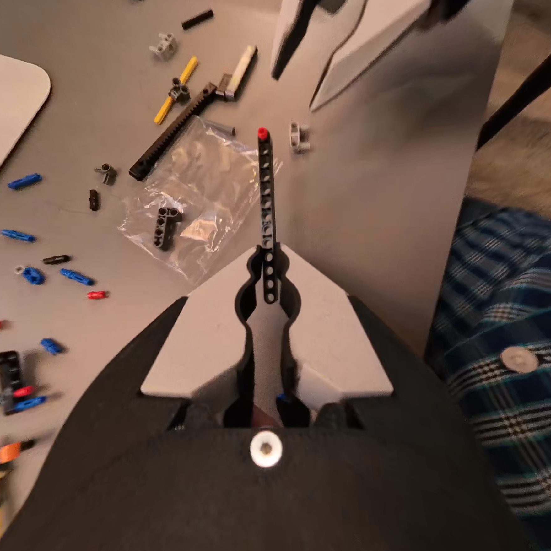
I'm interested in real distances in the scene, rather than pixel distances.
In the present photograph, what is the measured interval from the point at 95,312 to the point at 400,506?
0.199 meters

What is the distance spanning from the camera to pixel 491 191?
3.113 ft

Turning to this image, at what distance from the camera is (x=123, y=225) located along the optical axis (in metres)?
0.189

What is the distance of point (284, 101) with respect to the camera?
210 millimetres

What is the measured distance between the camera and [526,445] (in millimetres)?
98

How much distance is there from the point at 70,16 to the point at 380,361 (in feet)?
1.297

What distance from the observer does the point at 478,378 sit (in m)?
0.115

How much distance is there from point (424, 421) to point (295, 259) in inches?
2.95

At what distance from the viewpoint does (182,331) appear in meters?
0.079

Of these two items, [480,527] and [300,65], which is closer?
[480,527]

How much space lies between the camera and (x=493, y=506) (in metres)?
0.047

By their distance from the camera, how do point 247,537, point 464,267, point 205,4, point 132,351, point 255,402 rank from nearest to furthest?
point 247,537 → point 132,351 → point 255,402 → point 464,267 → point 205,4

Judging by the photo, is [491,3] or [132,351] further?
[491,3]

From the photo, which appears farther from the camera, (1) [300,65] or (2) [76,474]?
(1) [300,65]

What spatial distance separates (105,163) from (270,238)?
0.163 m

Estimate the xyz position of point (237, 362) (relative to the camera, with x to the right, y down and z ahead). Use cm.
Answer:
(-1.1, 2.4, 7.0)

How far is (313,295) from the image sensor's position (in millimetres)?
96

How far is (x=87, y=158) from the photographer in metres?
0.204

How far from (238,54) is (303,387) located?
10.87 inches

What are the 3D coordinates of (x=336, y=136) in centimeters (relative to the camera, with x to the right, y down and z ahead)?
(4.8, -11.0, 20.2)

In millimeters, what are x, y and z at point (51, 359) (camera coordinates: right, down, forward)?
(-154, 58, 169)

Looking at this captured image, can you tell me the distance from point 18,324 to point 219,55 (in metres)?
0.271

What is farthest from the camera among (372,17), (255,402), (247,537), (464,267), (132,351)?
(464,267)
